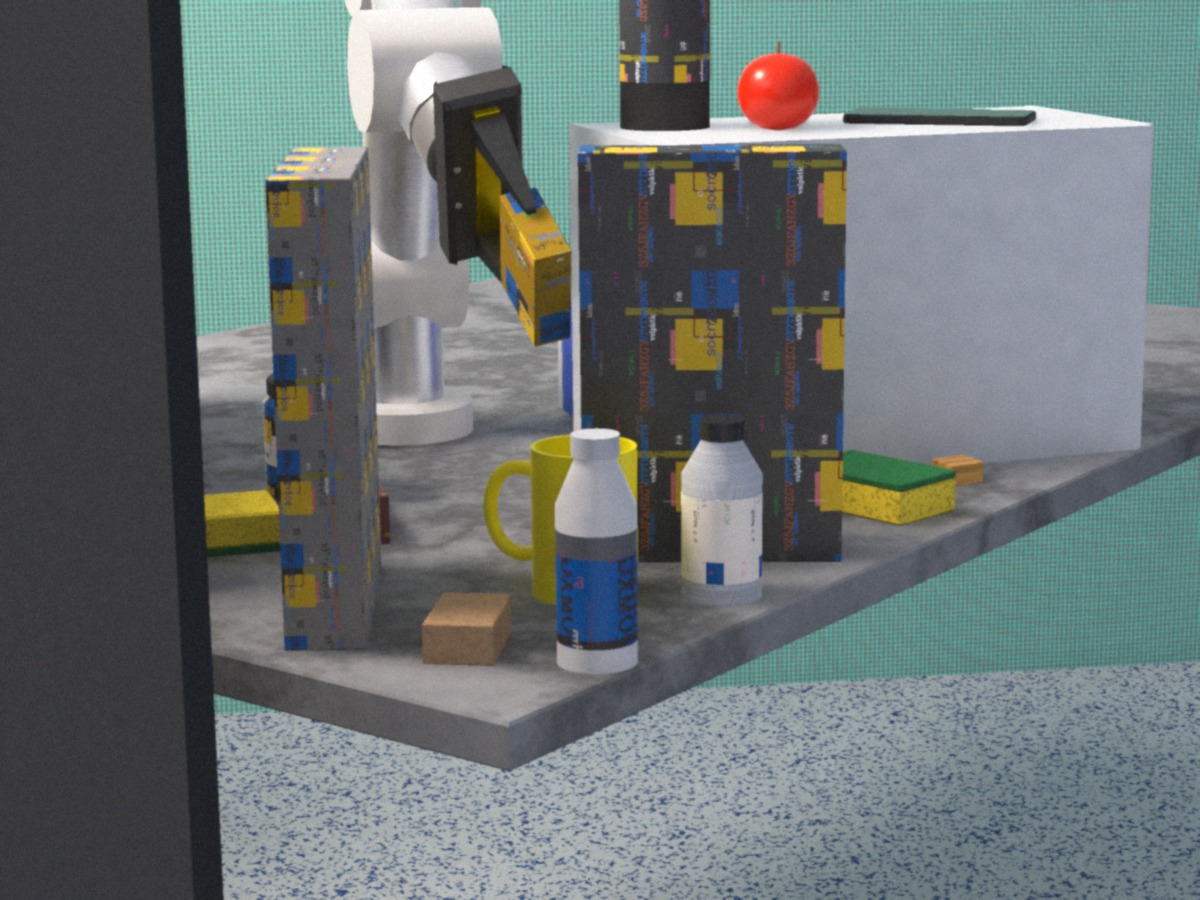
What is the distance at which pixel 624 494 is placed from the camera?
1.436m

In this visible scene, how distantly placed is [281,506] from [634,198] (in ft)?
1.132

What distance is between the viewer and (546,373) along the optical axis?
7.868ft

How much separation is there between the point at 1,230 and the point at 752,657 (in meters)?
0.620

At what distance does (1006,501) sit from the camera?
1.860m

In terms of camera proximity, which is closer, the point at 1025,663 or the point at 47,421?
the point at 47,421

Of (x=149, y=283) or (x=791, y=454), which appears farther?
(x=791, y=454)

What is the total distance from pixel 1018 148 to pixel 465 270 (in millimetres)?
485

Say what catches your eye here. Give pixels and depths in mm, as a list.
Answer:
- bottle (721, 517): 1572 mm
- phone (940, 116): 1989 mm

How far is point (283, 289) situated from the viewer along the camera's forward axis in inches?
56.98

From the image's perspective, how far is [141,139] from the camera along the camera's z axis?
1.080 meters

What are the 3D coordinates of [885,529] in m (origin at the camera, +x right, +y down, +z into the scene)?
(0.215, 0.060, 1.779)

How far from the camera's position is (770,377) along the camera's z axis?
1.663 meters

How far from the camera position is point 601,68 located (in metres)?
3.946

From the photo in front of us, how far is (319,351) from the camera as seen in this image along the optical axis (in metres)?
1.457

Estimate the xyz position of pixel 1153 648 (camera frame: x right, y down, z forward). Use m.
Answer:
(1.009, 0.362, 4.313)

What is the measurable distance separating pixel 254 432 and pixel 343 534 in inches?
26.57

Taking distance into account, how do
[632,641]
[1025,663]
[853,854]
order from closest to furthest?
[632,641] < [853,854] < [1025,663]
